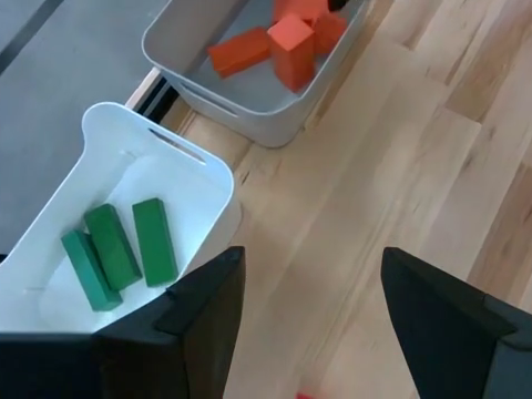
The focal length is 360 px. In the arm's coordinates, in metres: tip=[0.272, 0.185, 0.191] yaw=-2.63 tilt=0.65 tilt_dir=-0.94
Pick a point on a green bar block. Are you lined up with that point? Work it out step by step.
Green bar block: at (147, 211)
Where the gripper would land if lowered vertically: (322, 296)
Gap right in the picture ≈ -0.151 m
Gap up in the picture ≈ 0.071 m
Picture right, in the arm's axes = (cos(yaw), sin(yaw)) = (cos(-2.63), sin(-2.63)) = (-0.872, -0.490)
Picture up, in the arm's axes = (-sin(yaw), cos(yaw)) = (0.490, -0.872)
Move = gap right × picture right + gap up × picture up = -0.151 × (-0.872, -0.490) + 0.071 × (0.490, -0.872) = (0.166, 0.012) m
New position = tip + move = (0.272, 0.185) + (0.166, 0.012) = (0.438, 0.197) m
Length of the move = √(0.166² + 0.012²) = 0.166 m
Lined up (within 0.02 m)? 0.166 ≥ 0.02, so no
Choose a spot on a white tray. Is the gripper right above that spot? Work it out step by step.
White tray: at (141, 164)
Where the gripper would land if lowered vertically: (322, 296)
Gap right in the picture ≈ -0.168 m
Gap up in the picture ≈ 0.121 m
Picture right, in the arm's axes = (cos(yaw), sin(yaw)) = (cos(-2.63), sin(-2.63)) = (-0.872, -0.490)
Picture up, in the arm's axes = (-sin(yaw), cos(yaw)) = (0.490, -0.872)
Move = gap right × picture right + gap up × picture up = -0.168 × (-0.872, -0.490) + 0.121 × (0.490, -0.872) = (0.206, -0.023) m
New position = tip + move = (0.272, 0.185) + (0.206, -0.023) = (0.478, 0.162) m
Length of the move = √(0.206² + (-0.023)²) = 0.207 m
Lined up (within 0.02 m)? 0.207 ≥ 0.02, so no
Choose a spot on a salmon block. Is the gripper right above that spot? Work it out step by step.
Salmon block: at (242, 51)
Where the gripper would land if lowered vertically: (322, 296)
Gap right in the picture ≈ -0.073 m
Gap up in the picture ≈ 0.231 m
Picture right, in the arm's axes = (cos(yaw), sin(yaw)) = (cos(-2.63), sin(-2.63)) = (-0.872, -0.490)
Picture up, in the arm's axes = (-sin(yaw), cos(yaw)) = (0.490, -0.872)
Move = gap right × picture right + gap up × picture up = -0.073 × (-0.872, -0.490) + 0.231 × (0.490, -0.872) = (0.177, -0.166) m
New position = tip + move = (0.272, 0.185) + (0.177, -0.166) = (0.449, 0.019) m
Length of the move = √(0.177² + (-0.166)²) = 0.243 m
Lined up (within 0.02 m)? 0.243 ≥ 0.02, so no
